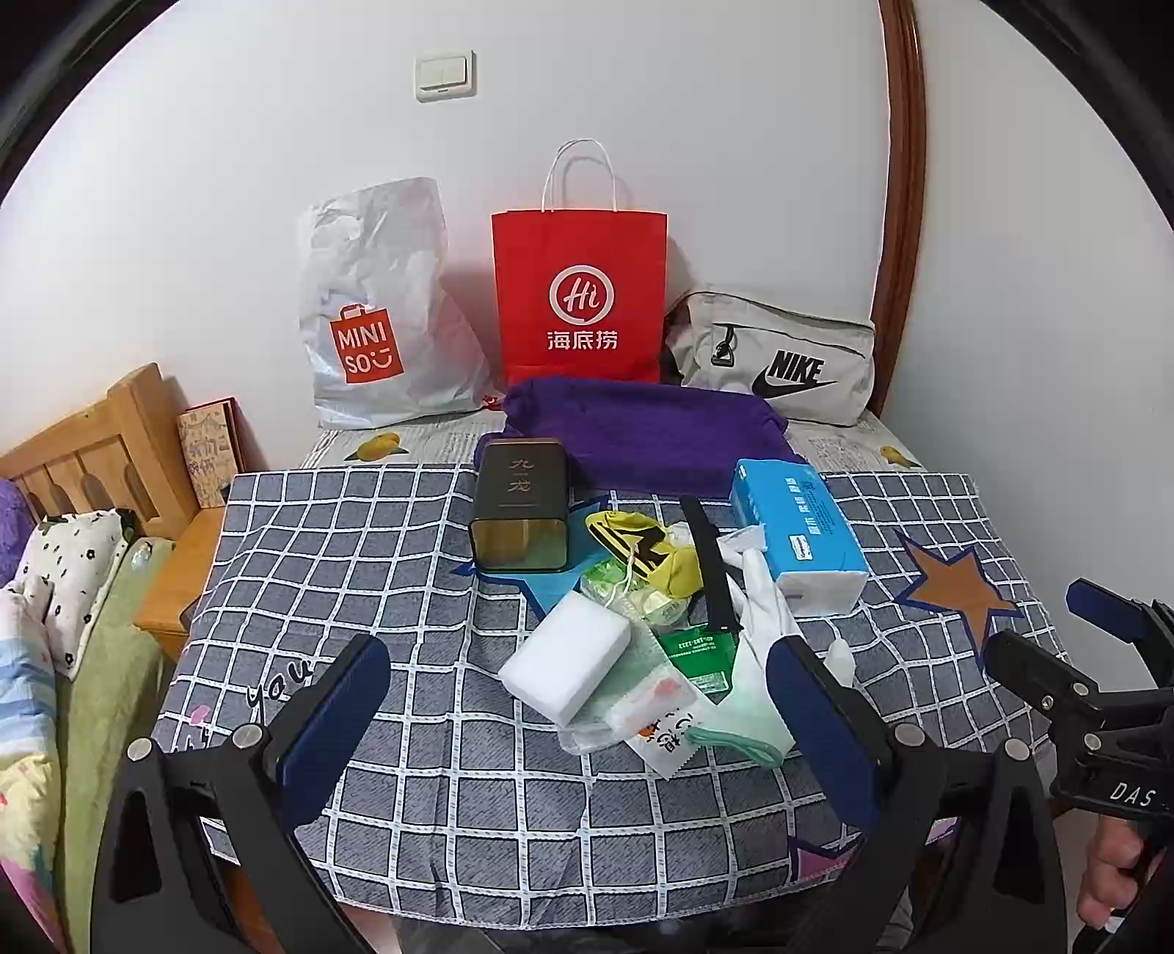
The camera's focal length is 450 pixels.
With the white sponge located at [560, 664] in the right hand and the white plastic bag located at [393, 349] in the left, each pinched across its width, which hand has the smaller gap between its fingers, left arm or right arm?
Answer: right arm
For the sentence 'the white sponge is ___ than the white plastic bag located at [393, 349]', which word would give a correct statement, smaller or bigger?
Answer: smaller
